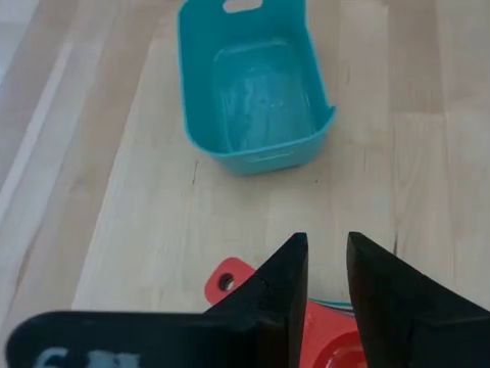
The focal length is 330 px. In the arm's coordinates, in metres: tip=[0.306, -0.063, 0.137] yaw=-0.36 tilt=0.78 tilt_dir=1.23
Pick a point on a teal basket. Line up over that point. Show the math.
Teal basket: pixel (254, 92)
Going straight down, the gripper lands at: (314, 296)
Offset right in the image ≈ -0.049 m
Offset up in the image ≈ 0.177 m
Image right, in the arm's axes = (cos(yaw), sin(yaw)) = (cos(-0.36), sin(-0.36)) = (0.936, -0.352)
Image up, in the arm's axes = (-sin(yaw), cos(yaw)) = (0.352, 0.936)
Move = offset right * image right + offset up * image up = -0.049 * (0.936, -0.352) + 0.177 * (0.352, 0.936) = (0.016, 0.183) m
Goal = tip + move = (0.306, -0.063) + (0.016, 0.183) = (0.322, 0.120) m
Distance to move = sqrt(0.016^2 + 0.183^2) = 0.184 m
Lined up before the move (within 0.02 m)? 0.184 >= 0.02, so no
